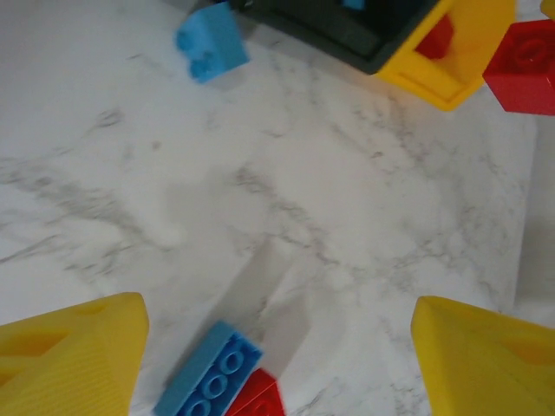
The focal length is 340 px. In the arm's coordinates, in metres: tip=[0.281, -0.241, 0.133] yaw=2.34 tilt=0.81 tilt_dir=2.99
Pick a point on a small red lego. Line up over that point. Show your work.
Small red lego: pixel (519, 74)
Where the gripper would land: (142, 247)
Error right in the image ≈ 0.146 m
Error up in the image ≈ 0.093 m
Image right, in the arm's axes = (cos(yaw), sin(yaw)) = (cos(2.34), sin(2.34)) = (-0.696, 0.718)
Image up, in the arm's axes = (-sin(yaw), cos(yaw)) = (-0.718, -0.696)
Move = error right × image right + error up × image up = 0.146 × (-0.696, 0.718) + 0.093 × (-0.718, -0.696) = (-0.168, 0.040) m
Target = tip + move = (0.281, -0.241) + (-0.168, 0.040) = (0.113, -0.201) m
Length of the move = √((-0.168)² + 0.040²) = 0.173 m
Lined up already (within 0.02 m)? 0.173 ≥ 0.02, so no
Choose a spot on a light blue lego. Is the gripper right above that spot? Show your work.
Light blue lego: pixel (206, 385)
Where the gripper would land: (142, 247)
Error right in the image ≈ 0.027 m
Error up in the image ≈ -0.079 m
Image right, in the arm's axes = (cos(yaw), sin(yaw)) = (cos(2.34), sin(2.34)) = (-0.696, 0.718)
Image up, in the arm's axes = (-sin(yaw), cos(yaw)) = (-0.718, -0.696)
Move = error right × image right + error up × image up = 0.027 × (-0.696, 0.718) + (-0.079) × (-0.718, -0.696) = (0.038, 0.074) m
Target = tip + move = (0.281, -0.241) + (0.038, 0.074) = (0.319, -0.167) m
Length of the move = √(0.038² + 0.074²) = 0.083 m
Lined up (within 0.02 m)? 0.083 ≥ 0.02, so no
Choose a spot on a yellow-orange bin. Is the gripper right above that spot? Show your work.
Yellow-orange bin: pixel (444, 81)
Where the gripper would land: (142, 247)
Error right in the image ≈ 0.240 m
Error up in the image ≈ 0.126 m
Image right, in the arm's axes = (cos(yaw), sin(yaw)) = (cos(2.34), sin(2.34)) = (-0.696, 0.718)
Image up, in the arm's axes = (-sin(yaw), cos(yaw)) = (-0.718, -0.696)
Move = error right × image right + error up × image up = 0.240 × (-0.696, 0.718) + 0.126 × (-0.718, -0.696) = (-0.258, 0.085) m
Target = tip + move = (0.281, -0.241) + (-0.258, 0.085) = (0.023, -0.156) m
Length of the move = √((-0.258)² + 0.085²) = 0.272 m
Lined up (within 0.02 m)? 0.272 ≥ 0.02, so no
